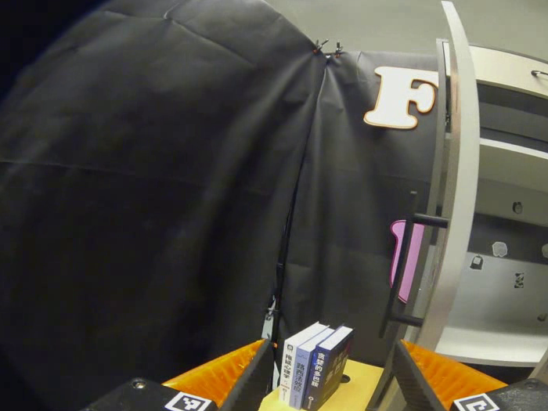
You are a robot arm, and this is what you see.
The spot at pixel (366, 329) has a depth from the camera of 64.6 centimetres.
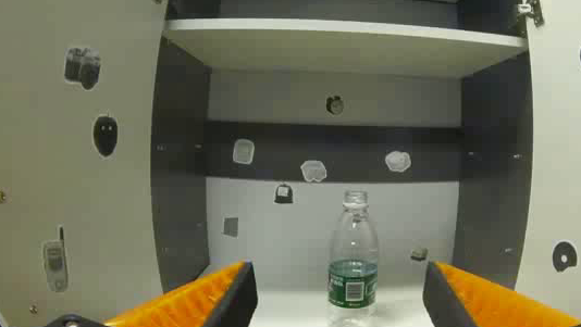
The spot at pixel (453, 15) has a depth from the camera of 56.4 centimetres.
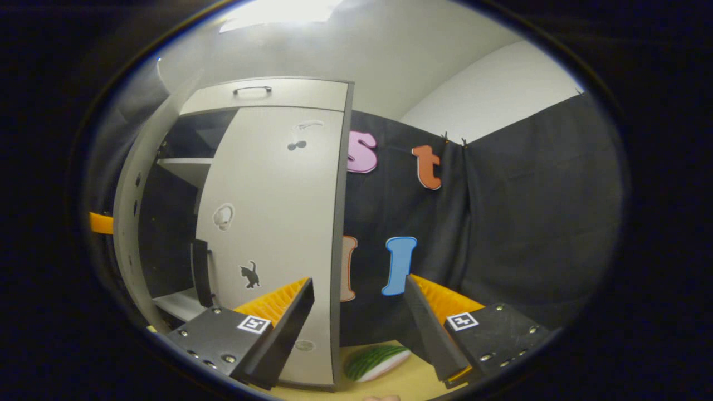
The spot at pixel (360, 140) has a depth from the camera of 75.2 centimetres.
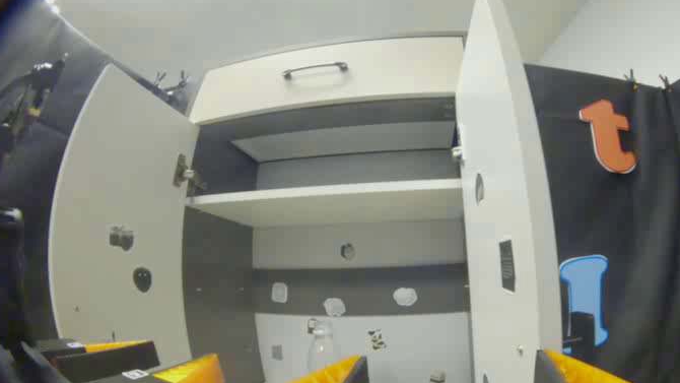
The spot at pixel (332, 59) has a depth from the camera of 50.1 centimetres.
